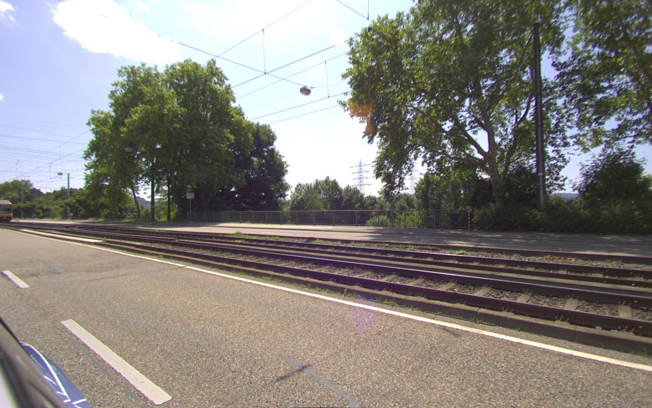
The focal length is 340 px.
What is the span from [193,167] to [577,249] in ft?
141

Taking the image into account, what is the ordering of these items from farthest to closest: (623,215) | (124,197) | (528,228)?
(124,197), (528,228), (623,215)

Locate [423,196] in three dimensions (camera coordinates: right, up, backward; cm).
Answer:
(2228, 131, -7387)

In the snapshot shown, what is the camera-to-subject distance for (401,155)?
78.8 feet

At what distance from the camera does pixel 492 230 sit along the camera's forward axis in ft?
63.3

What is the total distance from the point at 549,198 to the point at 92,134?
57167mm

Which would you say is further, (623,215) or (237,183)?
(237,183)

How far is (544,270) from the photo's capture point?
857 centimetres

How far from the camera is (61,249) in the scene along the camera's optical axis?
14271mm

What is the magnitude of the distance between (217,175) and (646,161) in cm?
3591

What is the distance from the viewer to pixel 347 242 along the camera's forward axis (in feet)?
51.6

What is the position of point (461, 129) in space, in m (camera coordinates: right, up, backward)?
(8.79, 4.46, -21.22)

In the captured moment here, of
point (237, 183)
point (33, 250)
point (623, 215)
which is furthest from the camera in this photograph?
point (237, 183)

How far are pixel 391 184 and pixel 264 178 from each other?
2709 centimetres

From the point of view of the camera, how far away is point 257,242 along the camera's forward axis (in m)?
16.2

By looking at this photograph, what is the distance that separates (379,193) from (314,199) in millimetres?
52138

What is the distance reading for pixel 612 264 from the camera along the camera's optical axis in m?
8.38

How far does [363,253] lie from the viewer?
12.1 meters

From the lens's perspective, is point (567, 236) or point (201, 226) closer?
point (567, 236)

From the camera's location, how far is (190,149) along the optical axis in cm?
3982

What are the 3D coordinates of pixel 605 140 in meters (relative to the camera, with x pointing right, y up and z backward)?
(18.77, 3.96, -22.31)

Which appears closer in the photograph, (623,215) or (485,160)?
(623,215)

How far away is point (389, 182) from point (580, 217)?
42.1 ft
